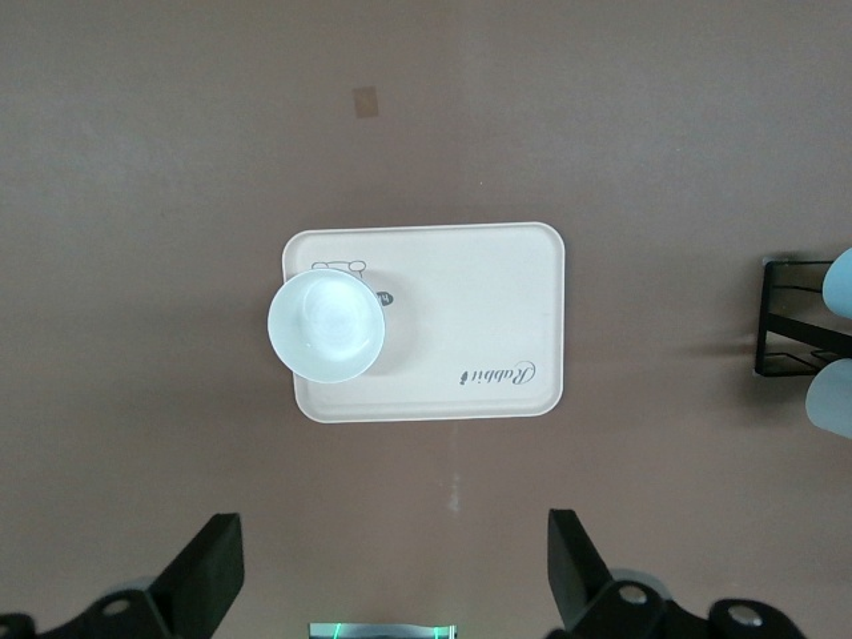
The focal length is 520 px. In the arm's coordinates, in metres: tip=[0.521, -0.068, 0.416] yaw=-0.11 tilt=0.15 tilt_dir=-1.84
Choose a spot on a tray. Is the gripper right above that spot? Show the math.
Tray: pixel (506, 280)
Going straight down, the gripper lands at: (429, 293)
Offset right in the picture ≈ 0.085 m
Offset up in the picture ≈ 0.014 m
Picture right, in the arm's axes = (cos(yaw), sin(yaw)) = (cos(-0.11), sin(-0.11)) = (0.994, -0.110)
Picture up, in the arm's axes = (-sin(yaw), cos(yaw)) = (0.110, 0.994)
Move = offset right × picture right + offset up × picture up = 0.085 × (0.994, -0.110) + 0.014 × (0.110, 0.994) = (0.086, 0.005) m
Goal = tip + move = (0.521, -0.068) + (0.086, 0.005) = (0.607, -0.063) m
Length of the move = √(0.086² + 0.005²) = 0.086 m
Lined up (within 0.02 m)? 0.086 ≥ 0.02, so no
